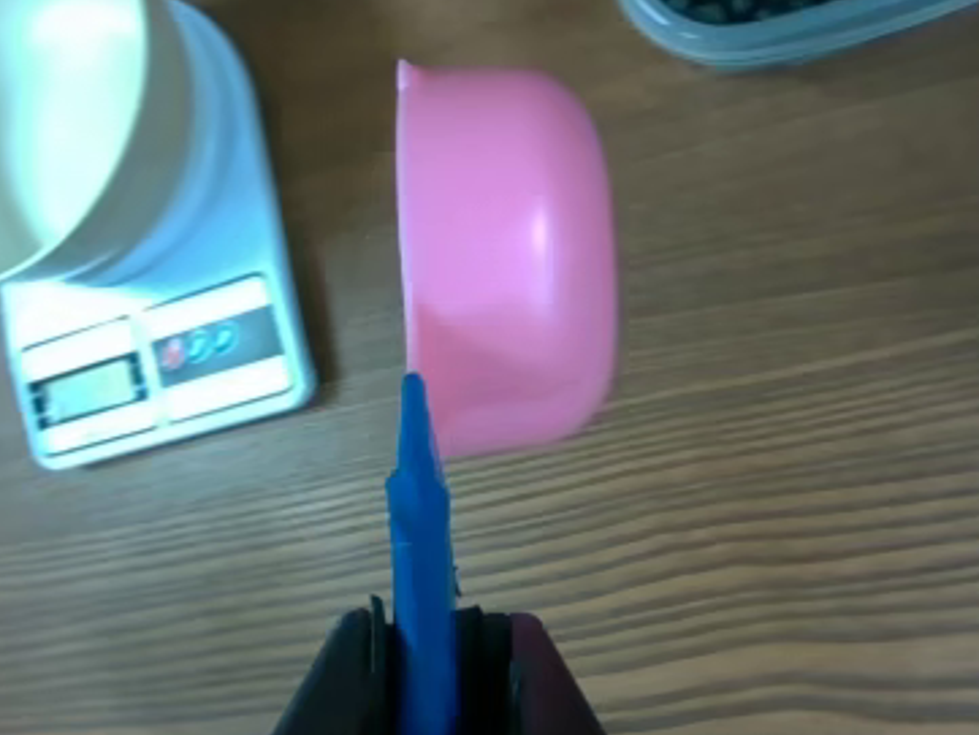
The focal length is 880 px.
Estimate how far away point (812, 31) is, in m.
0.277
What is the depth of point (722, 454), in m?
0.345
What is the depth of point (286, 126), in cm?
41.7
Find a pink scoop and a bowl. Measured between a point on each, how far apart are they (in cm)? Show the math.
Pink scoop: pixel (500, 164), depth ≈ 13.5 cm
Bowl: pixel (722, 50), depth ≈ 28.7 cm
Offset in the image plane ≈ 10.6 cm
Depth offset = 28.7 - 13.5 = 15.2 cm
Total distance = sqrt(offset in the image plane^2 + depth offset^2) = sqrt(10.6^2 + 15.2^2) = 18.5 cm
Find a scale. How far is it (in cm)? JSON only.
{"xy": [158, 348], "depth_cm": 40.5}
